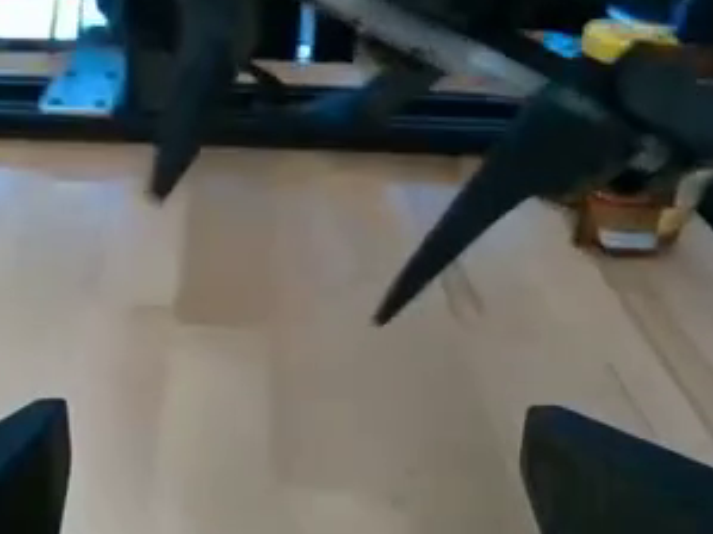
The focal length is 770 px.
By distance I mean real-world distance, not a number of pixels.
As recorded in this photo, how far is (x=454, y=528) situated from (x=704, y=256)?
0.280 m

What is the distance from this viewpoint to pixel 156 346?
1.162 feet

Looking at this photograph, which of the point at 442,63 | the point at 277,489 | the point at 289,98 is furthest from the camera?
the point at 289,98

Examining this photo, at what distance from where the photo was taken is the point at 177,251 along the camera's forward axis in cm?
42.3

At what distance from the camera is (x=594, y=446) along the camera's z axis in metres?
0.094

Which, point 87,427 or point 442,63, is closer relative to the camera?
point 442,63

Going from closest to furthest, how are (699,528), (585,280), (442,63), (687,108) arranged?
1. (699,528)
2. (687,108)
3. (442,63)
4. (585,280)

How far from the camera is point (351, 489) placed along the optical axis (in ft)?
0.991

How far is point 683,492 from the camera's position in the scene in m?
0.083

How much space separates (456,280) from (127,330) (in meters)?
0.182

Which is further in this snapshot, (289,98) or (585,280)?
(289,98)

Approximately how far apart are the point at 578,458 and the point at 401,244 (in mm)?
368

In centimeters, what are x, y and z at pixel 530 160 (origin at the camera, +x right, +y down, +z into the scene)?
(4.5, -2.8, 22.0)

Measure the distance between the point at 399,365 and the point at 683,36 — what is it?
0.329 meters

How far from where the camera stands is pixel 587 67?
227 mm

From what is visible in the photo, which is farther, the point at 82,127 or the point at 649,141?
the point at 82,127

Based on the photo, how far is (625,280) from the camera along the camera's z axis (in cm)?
46.3

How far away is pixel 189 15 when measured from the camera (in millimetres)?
221

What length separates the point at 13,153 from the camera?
0.495 metres

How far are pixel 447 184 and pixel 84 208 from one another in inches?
9.30

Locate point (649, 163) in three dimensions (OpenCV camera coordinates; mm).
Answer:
(79, -28, 235)

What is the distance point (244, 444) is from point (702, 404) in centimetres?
21.1

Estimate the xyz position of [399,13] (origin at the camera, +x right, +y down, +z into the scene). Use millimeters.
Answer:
(11, -72, 229)
